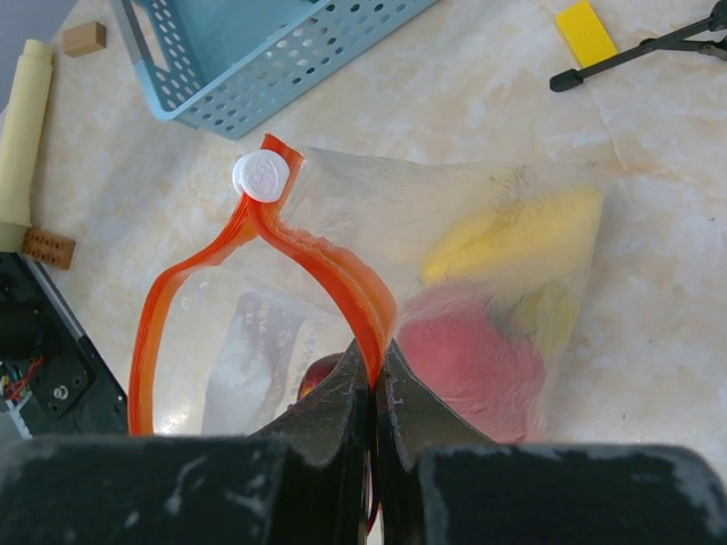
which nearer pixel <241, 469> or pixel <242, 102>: Pixel <241, 469>.
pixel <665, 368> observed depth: 31.9 cm.
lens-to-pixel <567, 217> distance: 33.3 cm.
